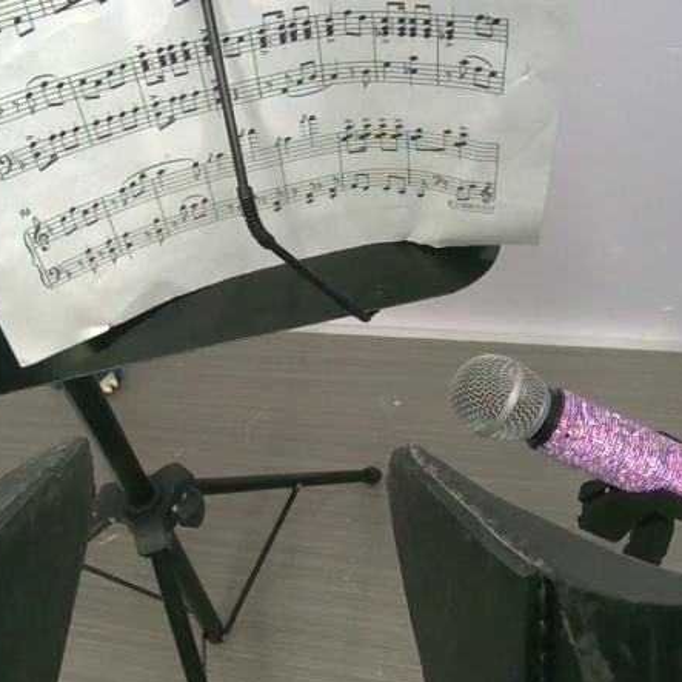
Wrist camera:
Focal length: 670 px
- From the camera's view, if the gripper moved a little rightward, would the space between it and the page get smaller or larger?
= larger
- Which way, left or right, should a helper shove the page, as seen by the camera, so the gap between it and the gripper grows?
= left
- Suppose the lens is sharp at the distance of the purple-glitter microphone. Is the page blurry from being behind the focus or in front of the focus?
= in front of the focus
- To centre the purple-glitter microphone in a zoomed-in view, which direction should the image itself be dragged, left or right?
= left
- Is a left pan the correct fix for the purple-glitter microphone being off-centre?
= no
